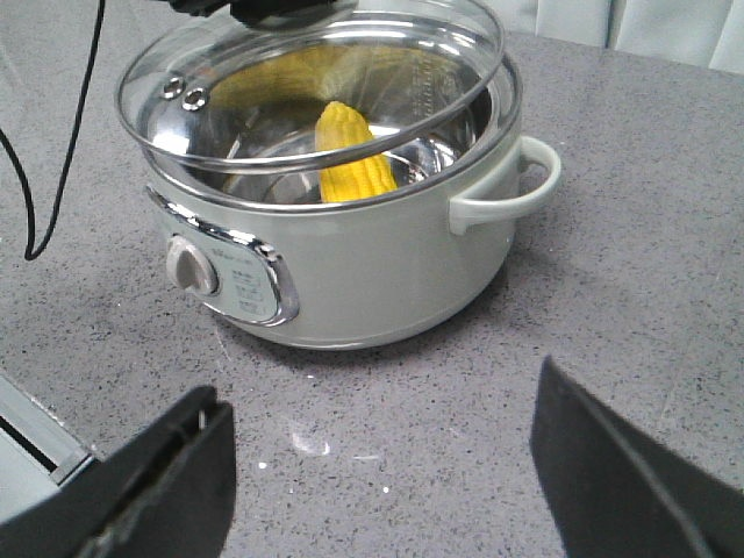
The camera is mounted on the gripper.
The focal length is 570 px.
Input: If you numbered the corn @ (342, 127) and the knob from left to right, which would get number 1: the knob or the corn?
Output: The knob
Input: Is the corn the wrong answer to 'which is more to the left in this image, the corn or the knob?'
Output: Yes
